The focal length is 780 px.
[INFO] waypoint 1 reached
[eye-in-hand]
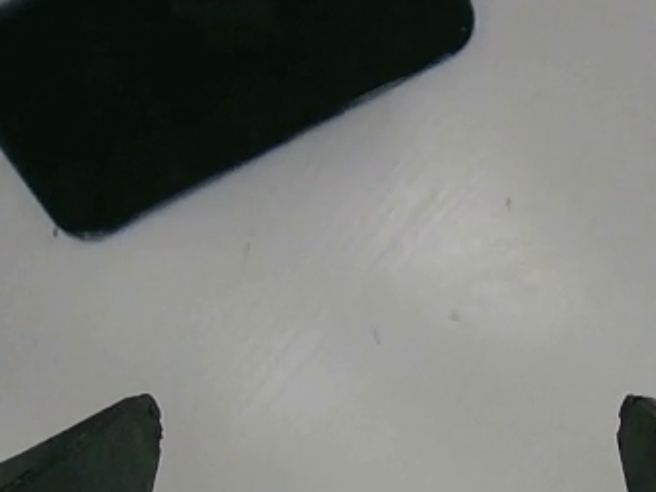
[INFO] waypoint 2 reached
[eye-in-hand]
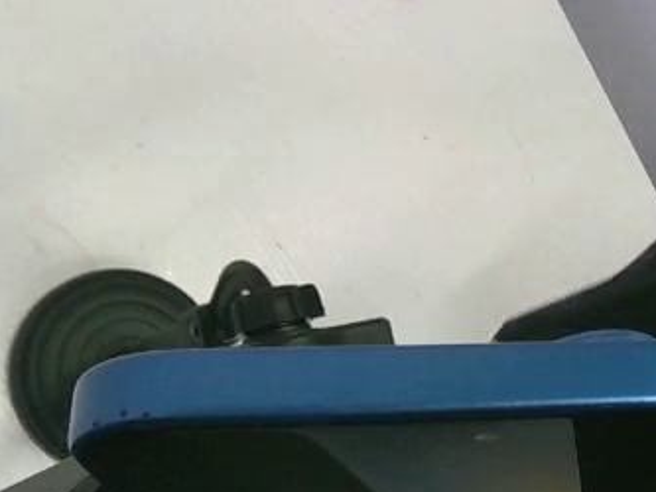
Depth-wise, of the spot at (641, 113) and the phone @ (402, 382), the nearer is the phone @ (402, 382).
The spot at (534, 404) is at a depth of 0.08 m.
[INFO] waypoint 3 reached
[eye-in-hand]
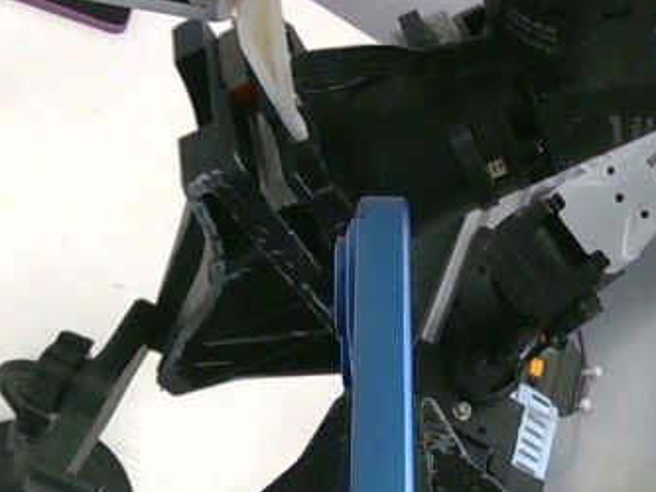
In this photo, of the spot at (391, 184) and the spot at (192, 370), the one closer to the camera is the spot at (391, 184).
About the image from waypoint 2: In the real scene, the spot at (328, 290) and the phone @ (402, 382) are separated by 0.42 m, point to point.
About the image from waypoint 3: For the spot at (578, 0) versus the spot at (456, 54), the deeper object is the spot at (456, 54).
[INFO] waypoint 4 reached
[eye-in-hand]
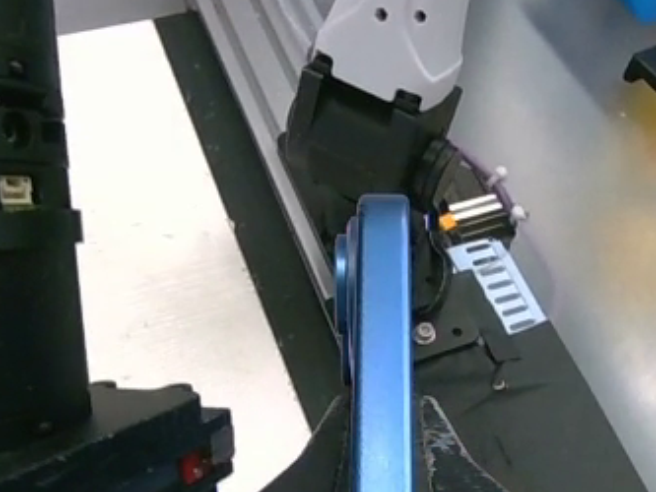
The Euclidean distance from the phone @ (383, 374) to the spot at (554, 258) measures 0.43 m.
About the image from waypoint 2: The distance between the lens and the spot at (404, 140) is 0.57 m.
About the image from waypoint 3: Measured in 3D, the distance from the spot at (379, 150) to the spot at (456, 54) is 0.03 m.
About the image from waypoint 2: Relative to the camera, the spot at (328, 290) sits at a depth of 0.50 m.
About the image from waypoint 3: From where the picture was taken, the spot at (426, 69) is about 0.22 m away.
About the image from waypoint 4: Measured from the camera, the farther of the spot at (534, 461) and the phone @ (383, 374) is the spot at (534, 461).
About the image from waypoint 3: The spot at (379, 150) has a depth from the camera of 0.22 m.
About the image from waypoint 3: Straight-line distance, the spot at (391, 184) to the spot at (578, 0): 0.08 m.
